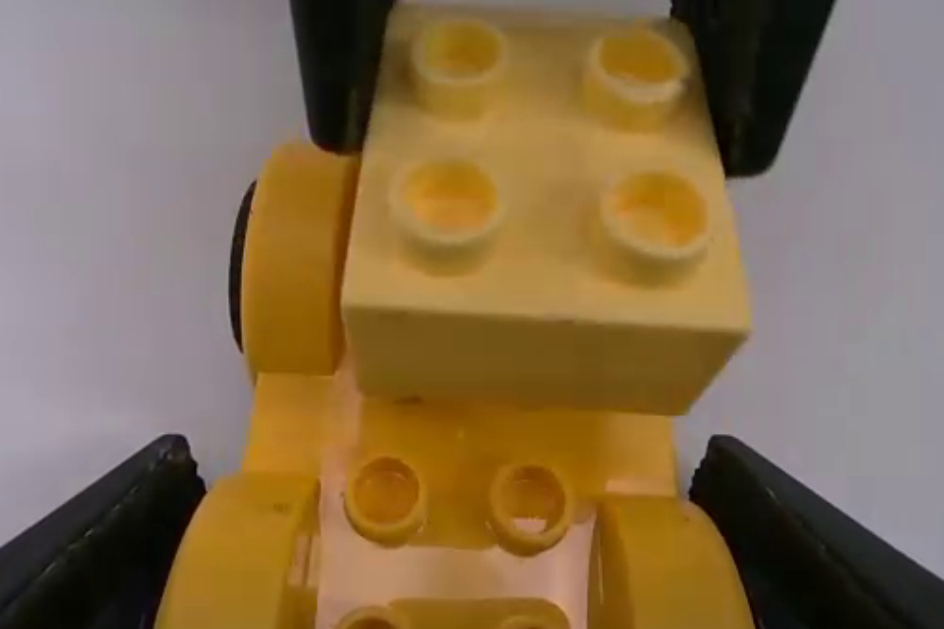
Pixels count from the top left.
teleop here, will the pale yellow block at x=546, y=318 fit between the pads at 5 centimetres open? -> Yep.
